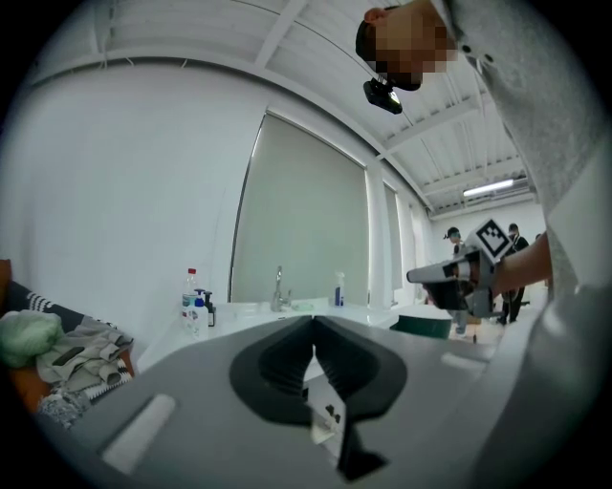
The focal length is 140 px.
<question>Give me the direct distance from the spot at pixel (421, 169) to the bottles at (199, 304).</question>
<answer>3.501 m.</answer>
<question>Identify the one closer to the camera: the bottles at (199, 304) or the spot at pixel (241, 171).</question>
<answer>The bottles at (199, 304).</answer>
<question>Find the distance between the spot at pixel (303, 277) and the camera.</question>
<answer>1.153 m.</answer>
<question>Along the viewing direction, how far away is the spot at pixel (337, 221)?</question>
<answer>1.444 m.</answer>
